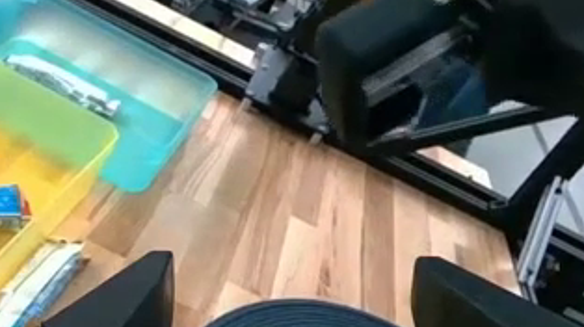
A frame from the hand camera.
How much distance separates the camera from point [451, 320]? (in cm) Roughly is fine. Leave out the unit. 9
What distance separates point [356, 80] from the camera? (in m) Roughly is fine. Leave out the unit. 0.22
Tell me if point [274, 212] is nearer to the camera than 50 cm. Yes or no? No.
